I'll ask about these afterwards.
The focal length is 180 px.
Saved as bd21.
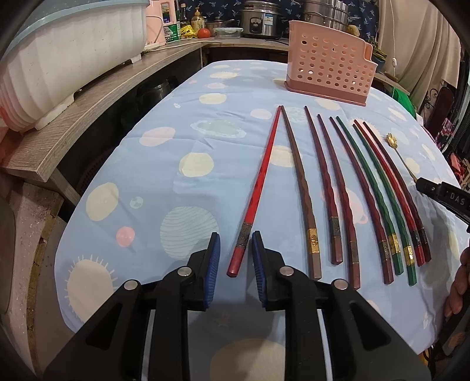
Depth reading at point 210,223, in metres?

0.138

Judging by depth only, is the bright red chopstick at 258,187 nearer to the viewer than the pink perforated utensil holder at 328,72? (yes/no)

yes

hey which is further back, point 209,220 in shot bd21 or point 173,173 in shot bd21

point 173,173 in shot bd21

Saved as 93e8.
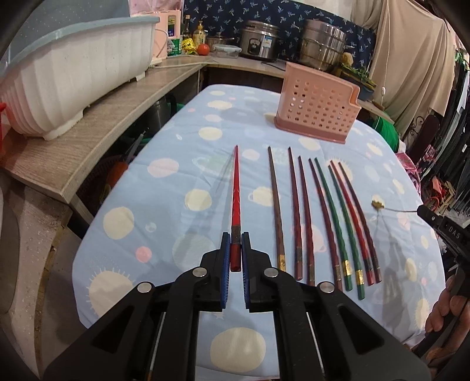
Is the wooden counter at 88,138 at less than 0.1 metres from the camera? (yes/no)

no

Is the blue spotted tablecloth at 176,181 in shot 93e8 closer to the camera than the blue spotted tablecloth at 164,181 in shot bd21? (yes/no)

no

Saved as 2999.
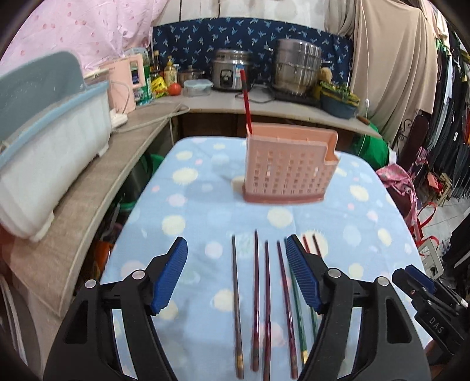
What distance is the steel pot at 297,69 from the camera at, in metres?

0.737

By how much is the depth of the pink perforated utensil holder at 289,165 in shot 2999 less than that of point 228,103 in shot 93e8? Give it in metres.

0.127

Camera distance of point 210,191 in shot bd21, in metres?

0.157

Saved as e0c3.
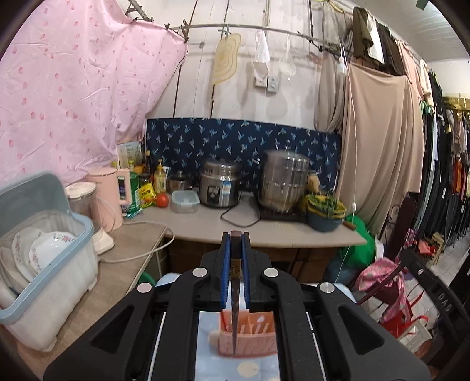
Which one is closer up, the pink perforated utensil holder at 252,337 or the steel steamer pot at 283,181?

pink perforated utensil holder

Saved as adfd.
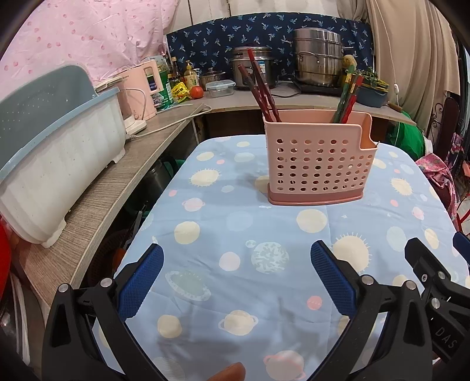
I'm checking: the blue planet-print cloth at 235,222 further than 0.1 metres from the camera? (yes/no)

yes

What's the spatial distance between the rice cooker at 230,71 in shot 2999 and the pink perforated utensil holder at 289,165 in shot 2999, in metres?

0.810

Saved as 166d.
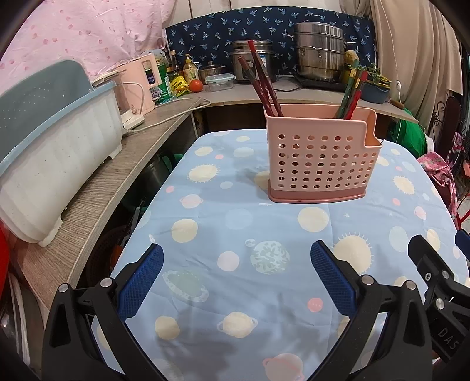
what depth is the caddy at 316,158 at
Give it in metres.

0.229

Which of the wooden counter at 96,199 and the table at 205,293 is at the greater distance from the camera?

wooden counter

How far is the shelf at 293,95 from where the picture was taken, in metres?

0.645

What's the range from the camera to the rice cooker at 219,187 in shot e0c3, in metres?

0.994

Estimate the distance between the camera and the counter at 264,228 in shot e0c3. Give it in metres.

0.886

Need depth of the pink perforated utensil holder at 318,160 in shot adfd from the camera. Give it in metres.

0.240

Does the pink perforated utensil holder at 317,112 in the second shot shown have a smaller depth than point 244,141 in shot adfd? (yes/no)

yes

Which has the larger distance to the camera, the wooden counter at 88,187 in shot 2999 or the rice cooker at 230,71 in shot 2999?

rice cooker

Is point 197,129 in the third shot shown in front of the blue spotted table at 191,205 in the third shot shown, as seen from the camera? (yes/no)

no

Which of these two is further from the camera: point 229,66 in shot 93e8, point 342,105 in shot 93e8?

point 229,66 in shot 93e8

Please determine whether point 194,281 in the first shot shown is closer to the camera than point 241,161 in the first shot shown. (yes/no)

yes

